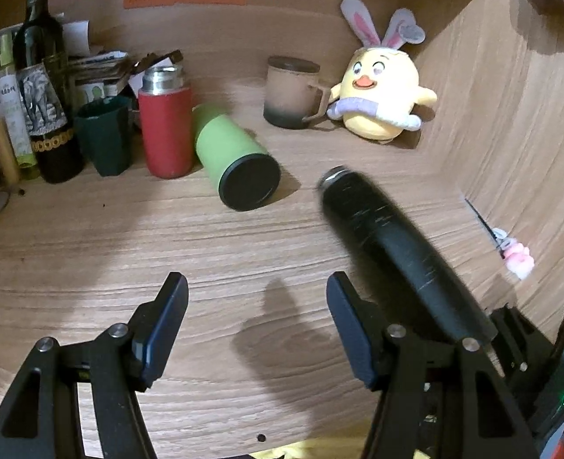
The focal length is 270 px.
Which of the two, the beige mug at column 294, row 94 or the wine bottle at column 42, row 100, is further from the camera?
The beige mug
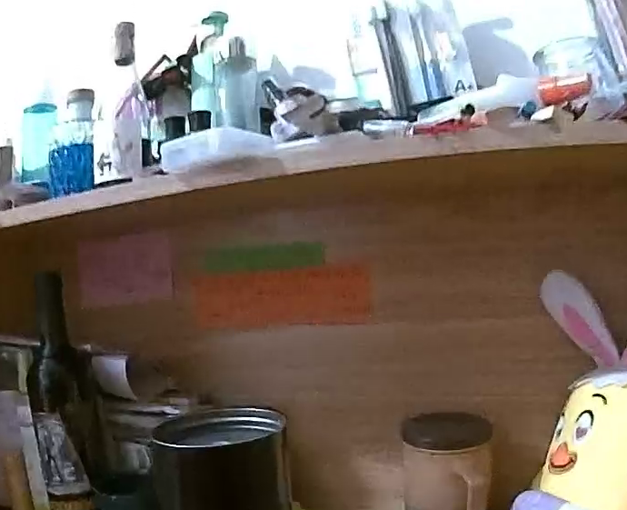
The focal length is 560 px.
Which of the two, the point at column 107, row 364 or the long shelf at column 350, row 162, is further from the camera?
The point at column 107, row 364
